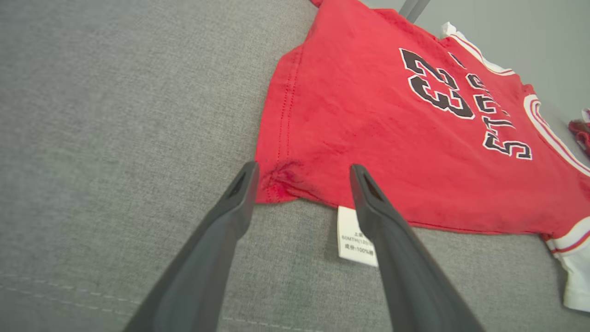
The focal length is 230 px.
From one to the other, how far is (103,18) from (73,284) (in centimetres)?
17.2

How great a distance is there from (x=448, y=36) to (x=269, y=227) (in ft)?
1.314

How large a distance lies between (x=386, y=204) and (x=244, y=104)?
11.3 centimetres

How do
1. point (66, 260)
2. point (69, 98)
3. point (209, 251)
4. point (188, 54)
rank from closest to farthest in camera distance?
point (209, 251) → point (66, 260) → point (69, 98) → point (188, 54)

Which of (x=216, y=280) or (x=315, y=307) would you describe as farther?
(x=315, y=307)

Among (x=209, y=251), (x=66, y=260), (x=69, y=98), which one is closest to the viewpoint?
(x=209, y=251)

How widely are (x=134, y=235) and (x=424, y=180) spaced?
18.8cm

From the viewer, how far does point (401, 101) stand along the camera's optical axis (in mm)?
200

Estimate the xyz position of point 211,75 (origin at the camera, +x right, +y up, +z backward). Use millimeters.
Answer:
(-58, 57, -157)

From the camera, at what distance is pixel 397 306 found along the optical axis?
6.2cm

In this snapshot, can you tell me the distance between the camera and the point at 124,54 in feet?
0.473

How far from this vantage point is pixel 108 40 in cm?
14.5

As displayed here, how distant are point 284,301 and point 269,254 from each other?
26 millimetres

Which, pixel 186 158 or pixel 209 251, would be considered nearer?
pixel 209 251

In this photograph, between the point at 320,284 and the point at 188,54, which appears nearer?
the point at 320,284

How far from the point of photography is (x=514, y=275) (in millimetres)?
168

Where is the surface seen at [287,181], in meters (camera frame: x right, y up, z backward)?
(-0.004, -0.014, -0.129)

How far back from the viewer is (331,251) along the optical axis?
13.4 centimetres

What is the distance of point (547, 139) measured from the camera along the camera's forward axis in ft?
0.889

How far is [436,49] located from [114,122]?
35.1 centimetres

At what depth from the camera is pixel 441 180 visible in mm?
173

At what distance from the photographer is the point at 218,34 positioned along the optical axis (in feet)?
0.587

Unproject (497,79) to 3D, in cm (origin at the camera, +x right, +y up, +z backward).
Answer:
(31.7, 12.2, -34.0)
